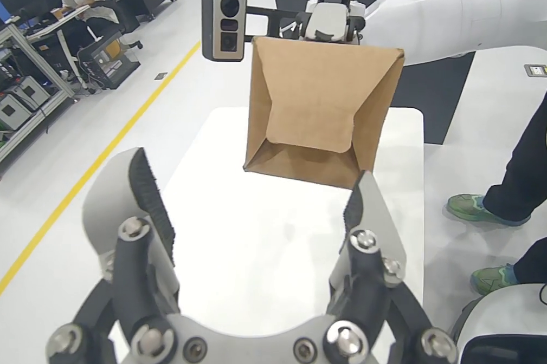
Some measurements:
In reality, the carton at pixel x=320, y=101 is 7.8 cm wide.
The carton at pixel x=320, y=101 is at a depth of 13.7 cm.
